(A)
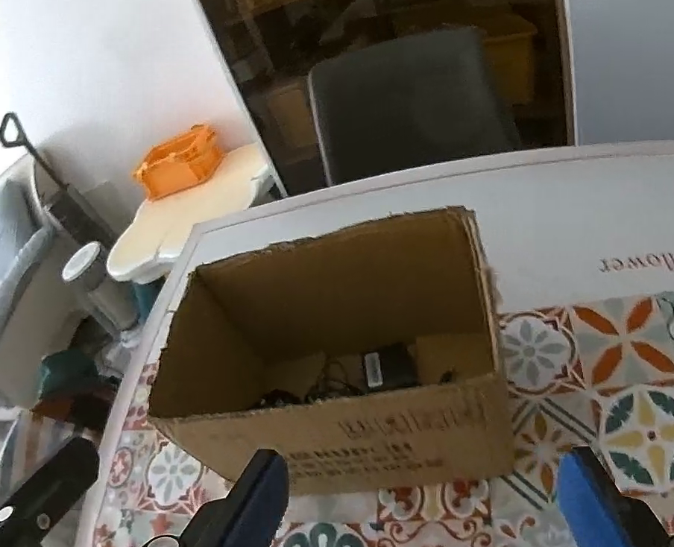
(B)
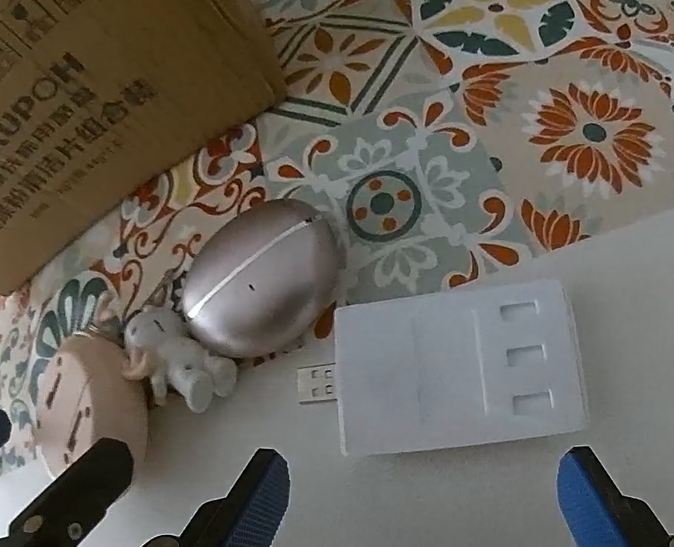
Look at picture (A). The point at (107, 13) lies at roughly one hundred thirty-six centimetres from the camera.
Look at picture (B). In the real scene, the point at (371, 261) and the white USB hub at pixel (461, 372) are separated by six centimetres, point to point.
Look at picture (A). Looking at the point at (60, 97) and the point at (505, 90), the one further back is the point at (60, 97).
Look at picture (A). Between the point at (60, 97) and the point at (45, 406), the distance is one hundred sixty-three centimetres.
